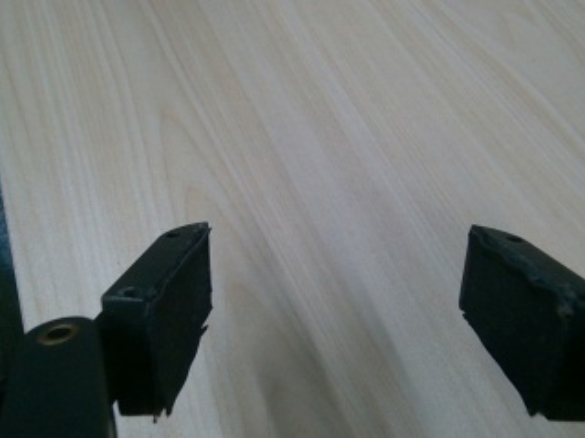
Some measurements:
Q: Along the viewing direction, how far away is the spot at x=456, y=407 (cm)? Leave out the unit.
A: 12.4
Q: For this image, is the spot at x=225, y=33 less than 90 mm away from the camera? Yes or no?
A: no
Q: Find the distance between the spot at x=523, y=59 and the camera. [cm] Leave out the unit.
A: 18.9
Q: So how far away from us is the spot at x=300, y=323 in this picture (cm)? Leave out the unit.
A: 13.6
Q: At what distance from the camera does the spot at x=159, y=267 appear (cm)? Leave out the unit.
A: 7.7
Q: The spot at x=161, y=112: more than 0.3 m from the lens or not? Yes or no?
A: no
